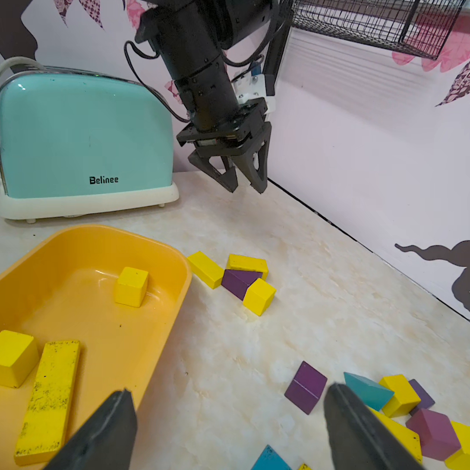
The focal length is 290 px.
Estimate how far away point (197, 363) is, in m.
0.317
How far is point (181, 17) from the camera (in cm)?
25.9
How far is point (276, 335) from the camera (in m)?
0.374
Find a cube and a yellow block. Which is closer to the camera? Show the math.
Cube: at (132, 282), depth ≈ 34.0 cm
Yellow block: at (40, 440), depth ≈ 21.5 cm
Depths: 21.5 < 34.0
Answer: yellow block
